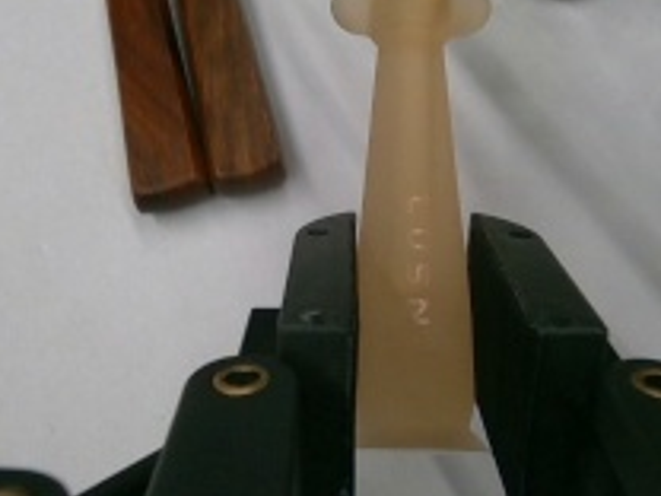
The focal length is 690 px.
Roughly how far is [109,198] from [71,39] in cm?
4.7

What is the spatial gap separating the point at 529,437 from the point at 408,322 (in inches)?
0.93

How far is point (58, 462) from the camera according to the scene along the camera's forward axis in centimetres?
13.5

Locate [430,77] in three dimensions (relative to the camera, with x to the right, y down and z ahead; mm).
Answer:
(17, -29, 116)

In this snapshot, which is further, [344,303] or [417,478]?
[417,478]

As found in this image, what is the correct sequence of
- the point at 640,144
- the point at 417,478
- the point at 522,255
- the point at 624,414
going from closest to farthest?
the point at 624,414 → the point at 522,255 → the point at 417,478 → the point at 640,144

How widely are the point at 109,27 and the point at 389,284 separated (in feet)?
0.353

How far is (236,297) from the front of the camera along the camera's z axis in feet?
0.474

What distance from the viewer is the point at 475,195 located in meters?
0.149

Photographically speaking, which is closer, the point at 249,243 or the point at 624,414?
the point at 624,414

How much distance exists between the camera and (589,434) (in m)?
0.073

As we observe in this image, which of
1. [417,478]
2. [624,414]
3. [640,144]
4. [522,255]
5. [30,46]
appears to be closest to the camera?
[624,414]

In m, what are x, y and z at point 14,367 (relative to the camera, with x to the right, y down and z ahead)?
(-0.065, 0.024, 0.142)

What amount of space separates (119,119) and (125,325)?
0.050 metres

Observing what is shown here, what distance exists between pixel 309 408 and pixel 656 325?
91mm

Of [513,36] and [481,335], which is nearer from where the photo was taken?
[481,335]

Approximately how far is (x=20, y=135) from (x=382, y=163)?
3.94 inches

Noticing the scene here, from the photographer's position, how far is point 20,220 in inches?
6.08

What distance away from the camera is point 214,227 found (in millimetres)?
151

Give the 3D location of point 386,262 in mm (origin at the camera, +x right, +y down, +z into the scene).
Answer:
(8, 2, 96)

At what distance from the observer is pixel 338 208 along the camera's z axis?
150mm

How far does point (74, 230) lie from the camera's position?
0.153 meters

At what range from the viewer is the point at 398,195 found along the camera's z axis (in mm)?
100
